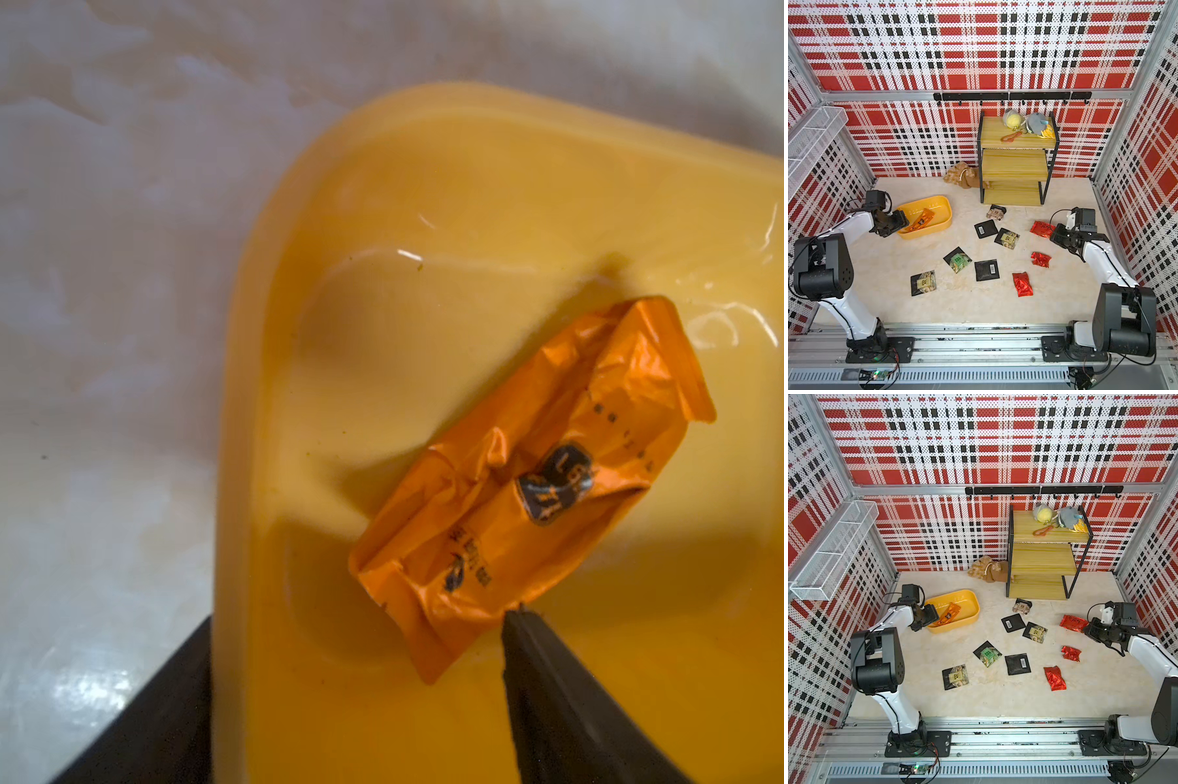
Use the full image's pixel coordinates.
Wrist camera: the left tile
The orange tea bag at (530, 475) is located 6.9 cm from the end effector's fingertips.
